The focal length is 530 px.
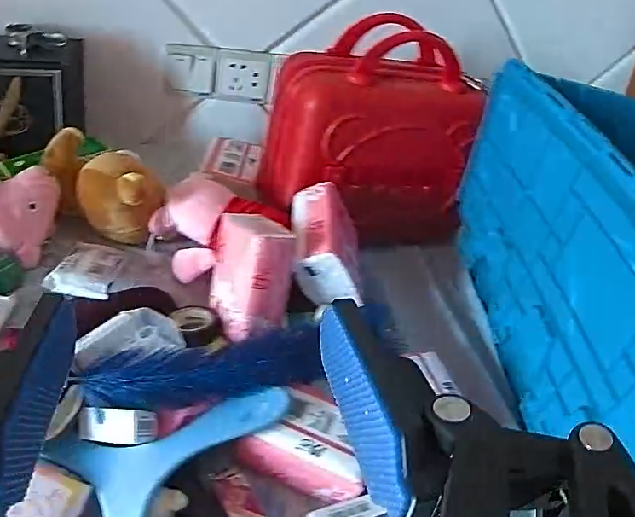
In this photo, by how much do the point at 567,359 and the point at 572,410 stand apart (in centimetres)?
4.9

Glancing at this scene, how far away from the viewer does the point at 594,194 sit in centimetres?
42.9

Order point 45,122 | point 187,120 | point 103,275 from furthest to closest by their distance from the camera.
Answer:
point 187,120 > point 45,122 > point 103,275

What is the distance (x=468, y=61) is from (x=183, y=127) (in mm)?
461

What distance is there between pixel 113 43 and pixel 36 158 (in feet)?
0.74

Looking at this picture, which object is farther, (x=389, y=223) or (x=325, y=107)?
(x=389, y=223)

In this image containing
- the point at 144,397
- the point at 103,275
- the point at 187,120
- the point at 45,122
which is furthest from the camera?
the point at 187,120

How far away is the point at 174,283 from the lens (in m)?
0.56

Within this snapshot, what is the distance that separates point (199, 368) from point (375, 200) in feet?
0.97

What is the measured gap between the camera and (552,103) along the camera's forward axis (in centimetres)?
46.3

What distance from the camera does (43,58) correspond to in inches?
22.95

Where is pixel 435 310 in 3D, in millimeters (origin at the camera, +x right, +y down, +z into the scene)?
(146, 66, 635)

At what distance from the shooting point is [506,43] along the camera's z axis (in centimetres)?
72.0

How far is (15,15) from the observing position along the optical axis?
643 millimetres

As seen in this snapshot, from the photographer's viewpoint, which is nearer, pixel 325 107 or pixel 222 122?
pixel 325 107

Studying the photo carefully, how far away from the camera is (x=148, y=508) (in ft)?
1.15

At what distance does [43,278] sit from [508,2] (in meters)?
0.73

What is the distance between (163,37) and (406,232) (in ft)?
1.46

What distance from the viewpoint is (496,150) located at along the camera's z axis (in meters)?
0.56

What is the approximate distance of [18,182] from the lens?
50.8 cm

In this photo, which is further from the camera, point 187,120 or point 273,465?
point 187,120

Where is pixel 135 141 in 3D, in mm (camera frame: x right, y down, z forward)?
(-294, -189, 802)

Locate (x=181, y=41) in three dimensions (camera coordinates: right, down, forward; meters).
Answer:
(-0.192, -0.315, 0.697)
